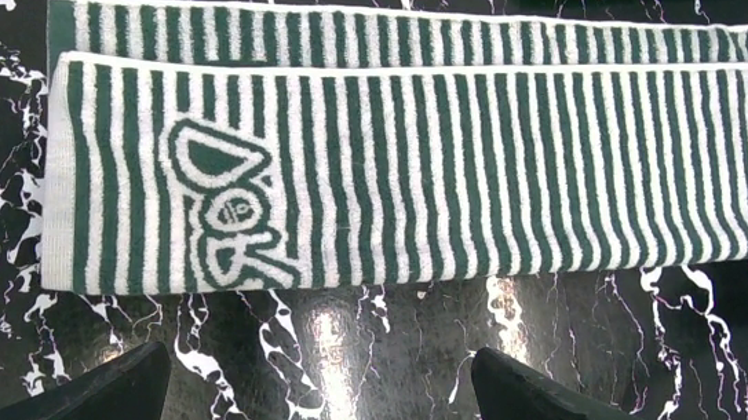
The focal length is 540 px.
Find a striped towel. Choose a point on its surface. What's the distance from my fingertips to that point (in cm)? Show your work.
Where the fingertips would meet: at (320, 360), depth ≈ 14.9 cm
Striped towel: at (528, 146), depth ≈ 39.6 cm
Ahead = object depth - fingertip depth = 39.6 - 14.9 = 24.7 cm
Right of the fingertips ≈ 15.1 cm
Down from the fingertips ≈ -12.6 cm
Distance = sqrt(ahead^2 + right^2 + down^2) = sqrt(24.7^2 + 15.1^2 + (-12.6)^2) = 31.6 cm
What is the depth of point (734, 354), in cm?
42.7
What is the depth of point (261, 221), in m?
0.354
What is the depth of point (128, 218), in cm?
34.0
